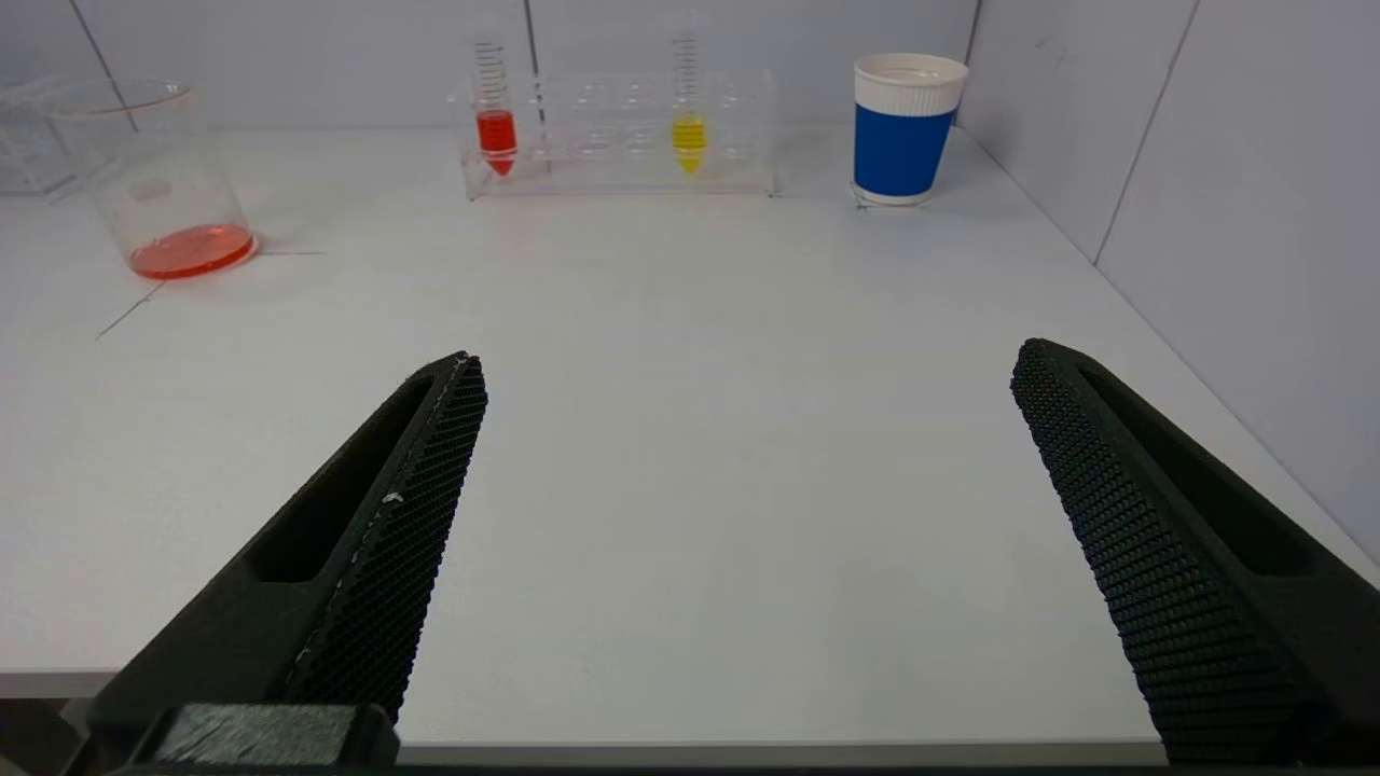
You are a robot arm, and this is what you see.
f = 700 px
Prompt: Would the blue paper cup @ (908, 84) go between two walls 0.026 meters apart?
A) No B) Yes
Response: A)

